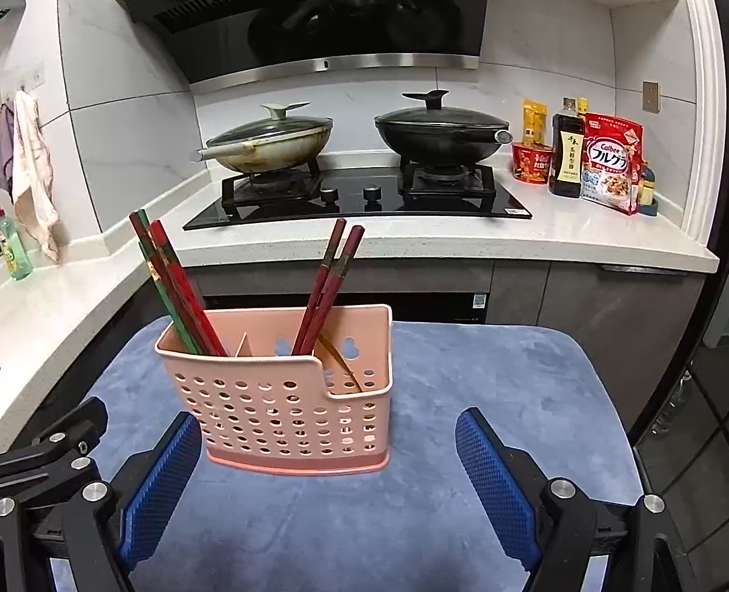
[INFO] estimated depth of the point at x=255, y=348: 309 mm
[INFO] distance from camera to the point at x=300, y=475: 306 mm
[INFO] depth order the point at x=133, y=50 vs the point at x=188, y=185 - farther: the point at x=188, y=185
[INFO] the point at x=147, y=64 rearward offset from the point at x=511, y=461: 635 mm
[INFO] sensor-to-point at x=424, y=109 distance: 756 mm
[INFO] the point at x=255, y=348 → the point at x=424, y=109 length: 702 mm
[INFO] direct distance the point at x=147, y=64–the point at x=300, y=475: 1062 mm
